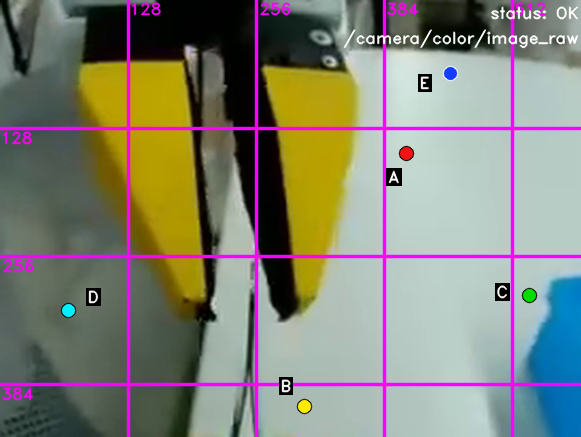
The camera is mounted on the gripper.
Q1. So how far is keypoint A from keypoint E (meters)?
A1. 0.295 metres

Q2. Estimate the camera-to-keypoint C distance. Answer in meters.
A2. 0.263 metres

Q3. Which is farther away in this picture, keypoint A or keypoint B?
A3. Keypoint A

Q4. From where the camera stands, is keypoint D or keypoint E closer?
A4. Keypoint D

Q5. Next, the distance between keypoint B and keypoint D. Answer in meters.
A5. 0.125 metres

